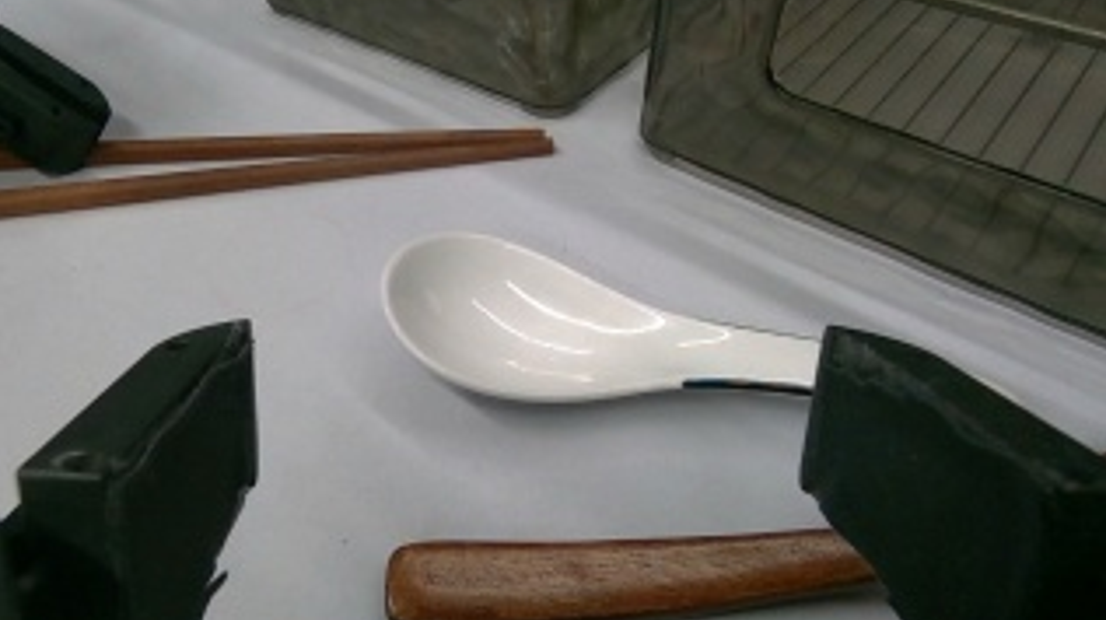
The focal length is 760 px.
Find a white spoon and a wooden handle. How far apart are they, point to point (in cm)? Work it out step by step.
White spoon: pixel (519, 331), depth ~ 17.1 cm
Wooden handle: pixel (467, 586), depth ~ 13.5 cm
Gap in the image plane ~ 4.6 cm
Depth gap = 17.1 - 13.5 = 3.6 cm
Straight-line distance = sqrt(gap in the image plane**2 + depth gap**2) = sqrt(4.6**2 + 3.6**2) = 5.8 cm
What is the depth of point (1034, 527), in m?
0.062
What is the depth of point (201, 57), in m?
0.288
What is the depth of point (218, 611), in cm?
14.2
